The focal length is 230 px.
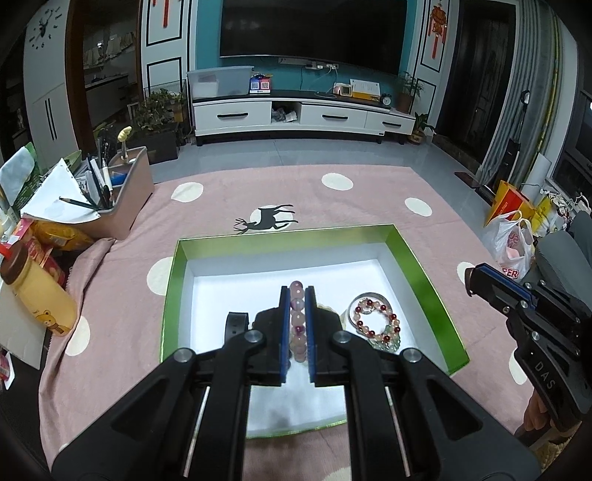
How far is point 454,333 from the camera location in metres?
0.17

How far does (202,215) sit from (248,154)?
1298mm

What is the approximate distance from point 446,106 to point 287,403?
3133 millimetres

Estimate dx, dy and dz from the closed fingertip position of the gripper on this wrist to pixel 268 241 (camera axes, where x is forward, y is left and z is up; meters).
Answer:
(0.131, 0.032, 0.027)

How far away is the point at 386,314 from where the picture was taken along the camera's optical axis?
25.8 cm

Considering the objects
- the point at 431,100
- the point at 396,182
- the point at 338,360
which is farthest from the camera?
the point at 431,100

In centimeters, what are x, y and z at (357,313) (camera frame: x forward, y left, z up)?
(26.0, -7.5, -9.7)

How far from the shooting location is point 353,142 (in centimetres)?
190.3

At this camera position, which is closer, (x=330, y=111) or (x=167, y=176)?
(x=167, y=176)

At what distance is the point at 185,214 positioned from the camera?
1.226 feet

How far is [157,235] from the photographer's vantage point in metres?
0.33

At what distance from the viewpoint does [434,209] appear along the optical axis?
0.46m

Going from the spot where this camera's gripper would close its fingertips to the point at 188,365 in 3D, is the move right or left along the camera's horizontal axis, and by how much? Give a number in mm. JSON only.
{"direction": "left", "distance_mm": 35}

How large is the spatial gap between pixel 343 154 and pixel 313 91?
0.68 m

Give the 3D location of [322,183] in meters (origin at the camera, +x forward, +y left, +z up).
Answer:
(0.481, -0.058, 0.110)

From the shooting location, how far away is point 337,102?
1.61 m

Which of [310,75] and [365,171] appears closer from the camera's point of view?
[365,171]

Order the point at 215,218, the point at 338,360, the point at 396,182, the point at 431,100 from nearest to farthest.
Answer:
the point at 338,360, the point at 215,218, the point at 396,182, the point at 431,100

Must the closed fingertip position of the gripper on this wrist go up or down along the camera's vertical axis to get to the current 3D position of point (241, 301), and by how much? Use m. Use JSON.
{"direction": "down", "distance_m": 0.047}

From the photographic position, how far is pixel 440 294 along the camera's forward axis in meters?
0.29

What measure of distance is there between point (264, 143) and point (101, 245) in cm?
162.0

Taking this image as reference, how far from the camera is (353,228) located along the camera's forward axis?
27.4cm

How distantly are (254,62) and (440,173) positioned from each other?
190.4 centimetres

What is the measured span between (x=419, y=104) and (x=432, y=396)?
9.189 ft

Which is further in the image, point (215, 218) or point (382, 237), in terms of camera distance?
point (215, 218)

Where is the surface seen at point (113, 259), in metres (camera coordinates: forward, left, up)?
(0.281, 0.297, -0.042)

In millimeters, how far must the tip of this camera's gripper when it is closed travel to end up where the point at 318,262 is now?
179
